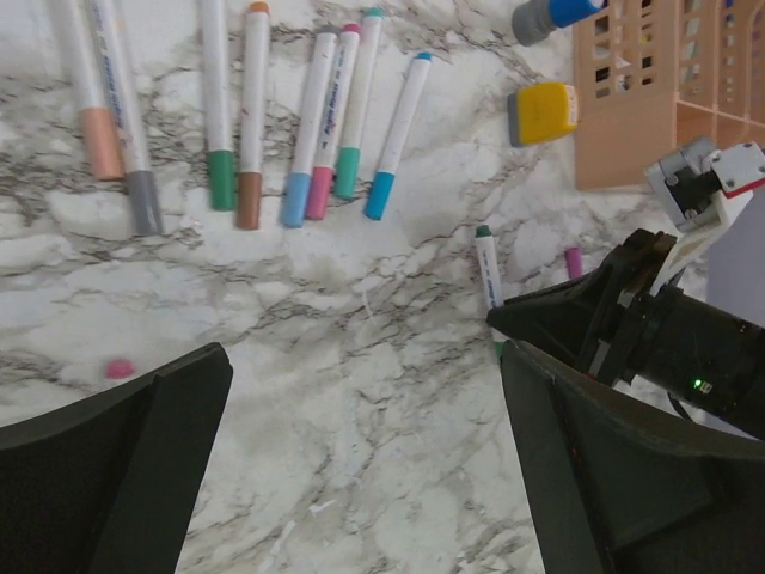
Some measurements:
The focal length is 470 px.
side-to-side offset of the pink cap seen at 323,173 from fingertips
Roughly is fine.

0.03 metres to the left

